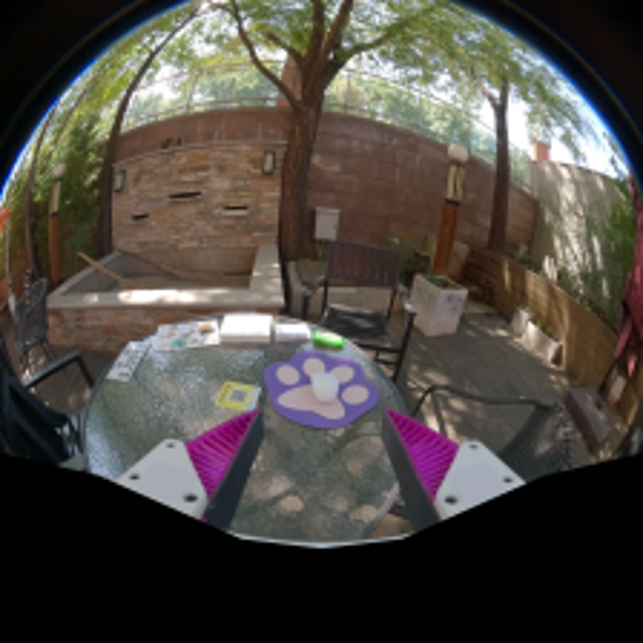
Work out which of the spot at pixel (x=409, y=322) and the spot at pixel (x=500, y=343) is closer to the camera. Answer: spot at pixel (x=409, y=322)
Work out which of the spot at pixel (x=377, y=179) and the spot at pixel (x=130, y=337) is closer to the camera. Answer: spot at pixel (x=130, y=337)
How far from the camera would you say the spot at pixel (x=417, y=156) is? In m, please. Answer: 3.12
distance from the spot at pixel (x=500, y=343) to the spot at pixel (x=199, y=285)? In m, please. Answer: 3.64
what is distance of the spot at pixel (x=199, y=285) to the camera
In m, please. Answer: 2.75
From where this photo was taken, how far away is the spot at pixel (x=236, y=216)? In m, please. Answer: 2.94
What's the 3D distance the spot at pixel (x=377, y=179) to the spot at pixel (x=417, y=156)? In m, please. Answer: 0.85
